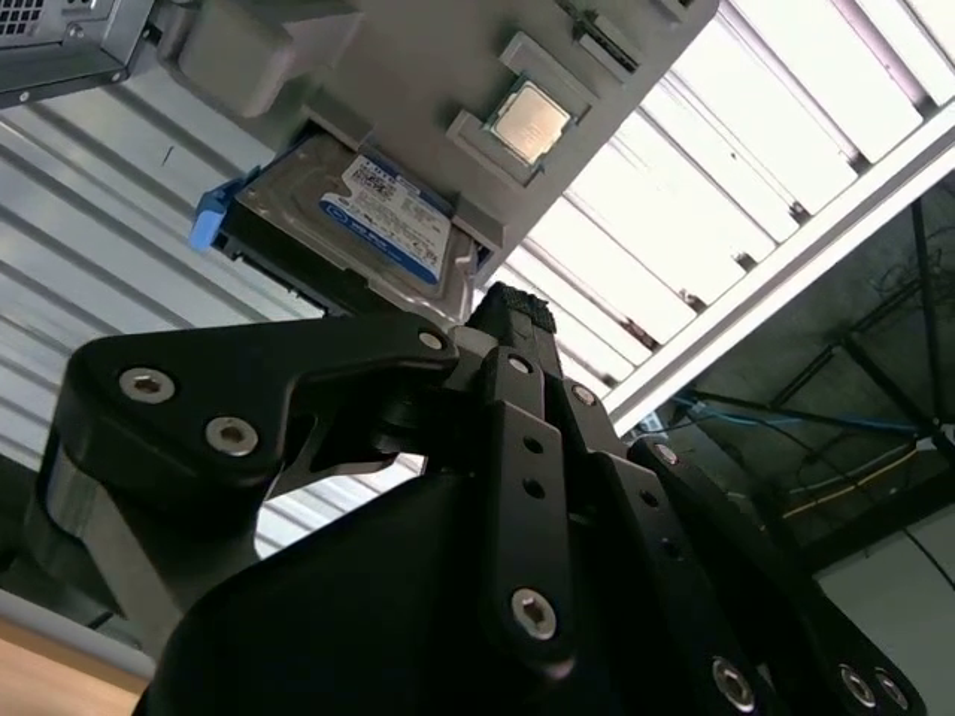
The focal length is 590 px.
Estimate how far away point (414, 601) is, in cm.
6.6
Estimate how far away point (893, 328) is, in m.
1.285
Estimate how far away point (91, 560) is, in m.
0.078
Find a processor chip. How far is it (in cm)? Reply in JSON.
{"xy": [528, 123], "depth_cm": 31.5}
